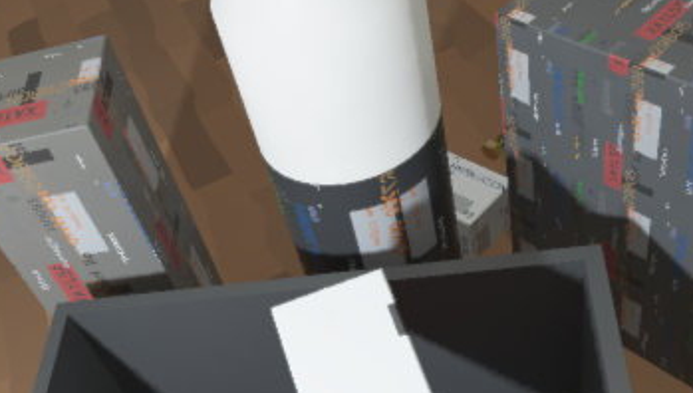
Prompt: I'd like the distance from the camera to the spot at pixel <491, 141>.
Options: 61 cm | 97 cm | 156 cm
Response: 61 cm

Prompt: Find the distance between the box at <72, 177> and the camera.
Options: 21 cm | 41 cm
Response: 41 cm

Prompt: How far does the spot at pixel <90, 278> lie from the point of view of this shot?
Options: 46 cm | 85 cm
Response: 46 cm

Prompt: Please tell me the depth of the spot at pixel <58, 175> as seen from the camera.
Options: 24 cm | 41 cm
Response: 41 cm

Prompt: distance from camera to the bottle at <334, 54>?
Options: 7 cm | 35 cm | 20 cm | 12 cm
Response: 35 cm

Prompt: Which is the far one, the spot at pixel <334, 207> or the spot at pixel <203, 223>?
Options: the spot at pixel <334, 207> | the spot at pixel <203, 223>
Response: the spot at pixel <203, 223>

